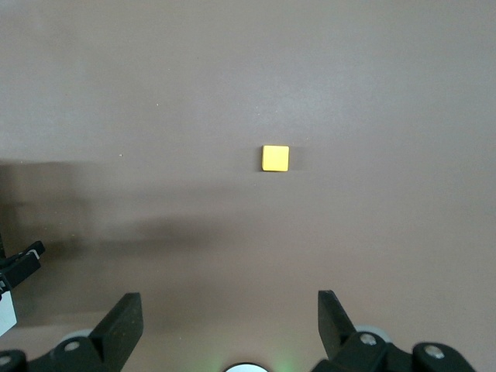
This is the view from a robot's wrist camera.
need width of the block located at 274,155 5.4 centimetres
